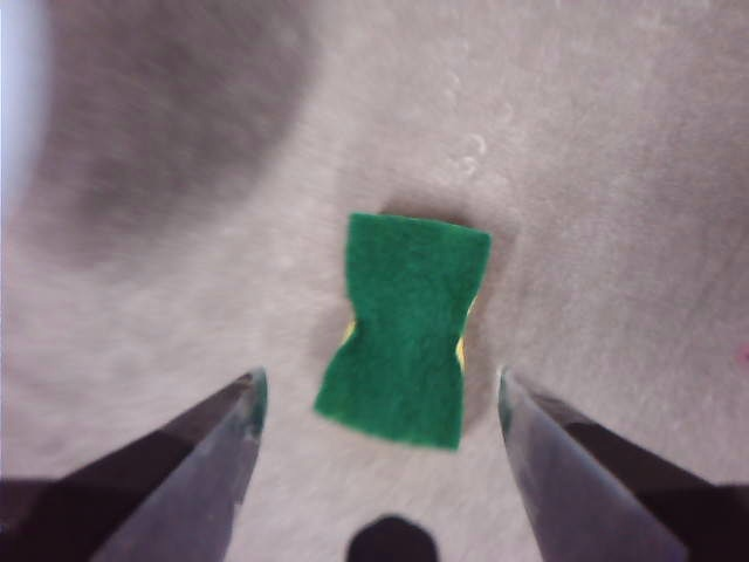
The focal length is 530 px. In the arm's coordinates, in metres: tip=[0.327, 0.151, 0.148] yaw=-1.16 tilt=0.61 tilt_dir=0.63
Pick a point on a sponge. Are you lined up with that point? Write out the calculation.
Sponge: pixel (406, 328)
Where the gripper would land if lowered vertically: (415, 388)
Error right in the image ≈ -0.004 m
Error up in the image ≈ 0.027 m
Image right, in the arm's axes = (cos(yaw), sin(yaw)) = (cos(-1.16), sin(-1.16)) = (0.399, -0.917)
Image up, in the arm's axes = (-sin(yaw), cos(yaw)) = (0.917, 0.399)
Move = error right × image right + error up × image up = -0.004 × (0.399, -0.917) + 0.027 × (0.917, 0.399) = (0.023, 0.014) m
Target = tip + move = (0.327, 0.151) + (0.023, 0.014) = (0.350, 0.165) m
Distance to move = √(0.023² + 0.014²) = 0.027 m
Lined up (within 0.02 m)? 0.027 ≥ 0.02, so no
